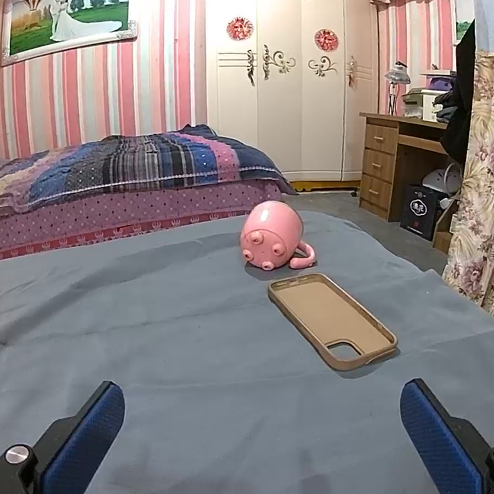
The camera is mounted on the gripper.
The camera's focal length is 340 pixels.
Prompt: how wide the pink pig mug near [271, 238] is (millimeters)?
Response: 82 millimeters

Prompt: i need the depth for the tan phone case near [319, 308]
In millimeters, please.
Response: 358 millimeters

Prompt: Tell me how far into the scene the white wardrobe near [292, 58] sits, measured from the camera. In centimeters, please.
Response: 230.0 centimeters

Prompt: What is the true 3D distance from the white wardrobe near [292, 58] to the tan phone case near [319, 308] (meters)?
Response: 2.734 meters

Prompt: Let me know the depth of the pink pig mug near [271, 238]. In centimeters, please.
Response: 41.6 centimeters

